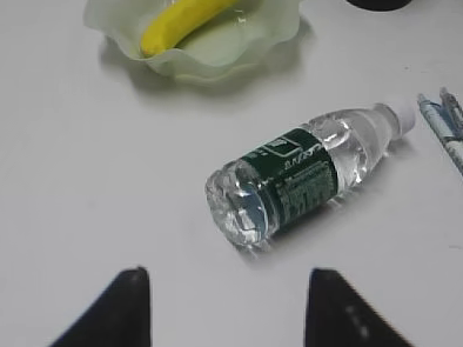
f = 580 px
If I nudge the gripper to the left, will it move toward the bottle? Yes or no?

no

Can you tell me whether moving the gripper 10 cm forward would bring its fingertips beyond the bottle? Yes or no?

no

